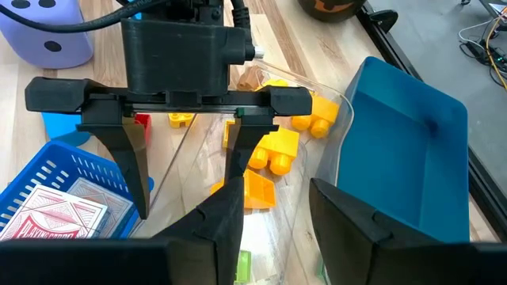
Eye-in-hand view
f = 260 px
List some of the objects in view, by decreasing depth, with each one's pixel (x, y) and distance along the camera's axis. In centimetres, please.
- blue plastic object: [404, 150]; 43.7 cm
- clear plastic container: [199, 163]; 34.0 cm
- purple foam die: [40, 49]; 32.0 cm
- yellow toy block: [259, 190]; 30.0 cm
- playing card box: [120, 208]; 27.3 cm
- blue plastic object: [58, 165]; 26.5 cm
- playing card box: [47, 212]; 22.3 cm

